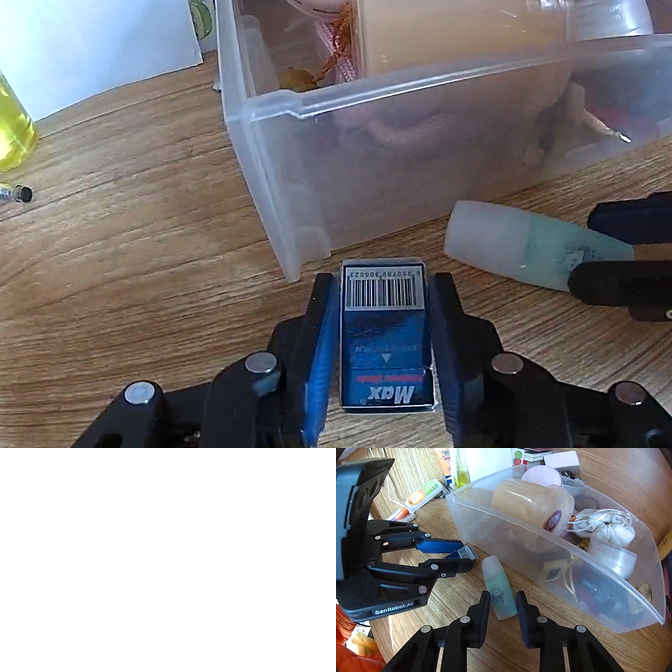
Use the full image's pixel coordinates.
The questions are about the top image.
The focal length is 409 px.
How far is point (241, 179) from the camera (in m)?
0.166
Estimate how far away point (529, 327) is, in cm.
12.9
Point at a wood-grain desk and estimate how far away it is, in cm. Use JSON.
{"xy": [120, 272], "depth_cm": 13.5}
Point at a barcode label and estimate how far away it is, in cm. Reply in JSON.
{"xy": [385, 291], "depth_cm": 12.0}
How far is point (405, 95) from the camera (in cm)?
9.2
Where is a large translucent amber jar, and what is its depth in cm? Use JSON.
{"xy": [451, 13], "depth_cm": 11.0}
